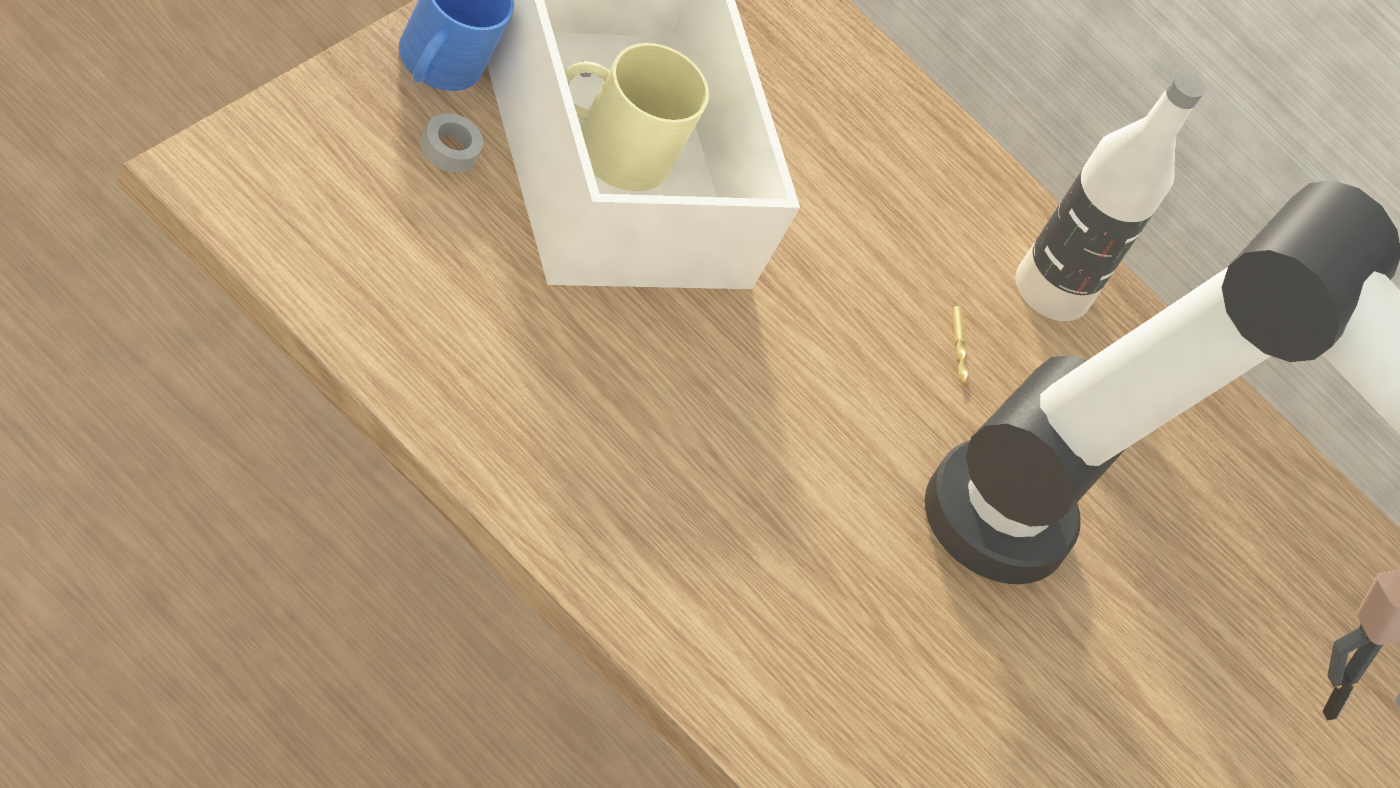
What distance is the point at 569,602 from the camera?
161.84 inches

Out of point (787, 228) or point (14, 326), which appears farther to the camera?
point (14, 326)

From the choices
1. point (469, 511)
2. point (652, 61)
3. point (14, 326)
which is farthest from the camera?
point (14, 326)

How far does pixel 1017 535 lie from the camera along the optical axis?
428.4 cm

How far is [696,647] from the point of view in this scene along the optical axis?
4130 mm

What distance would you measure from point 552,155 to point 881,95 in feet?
1.412

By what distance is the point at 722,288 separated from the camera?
438.7cm

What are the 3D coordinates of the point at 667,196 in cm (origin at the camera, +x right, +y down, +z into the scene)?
(-2.8, -17.2, 426.3)

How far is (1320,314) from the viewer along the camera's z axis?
3922 mm

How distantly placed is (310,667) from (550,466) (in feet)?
2.639

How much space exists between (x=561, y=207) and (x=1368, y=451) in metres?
1.001

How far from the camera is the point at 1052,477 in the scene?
164.76 inches

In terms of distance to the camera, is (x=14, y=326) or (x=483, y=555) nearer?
(x=483, y=555)

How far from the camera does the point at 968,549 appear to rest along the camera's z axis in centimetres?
427.1

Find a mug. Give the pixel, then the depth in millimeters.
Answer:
(452, 40), 4361 millimeters

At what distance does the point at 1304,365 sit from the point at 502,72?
94.2 cm

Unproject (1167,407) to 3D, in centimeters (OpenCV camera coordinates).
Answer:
(39.3, 1.1, 410.4)

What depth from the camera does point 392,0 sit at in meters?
5.516
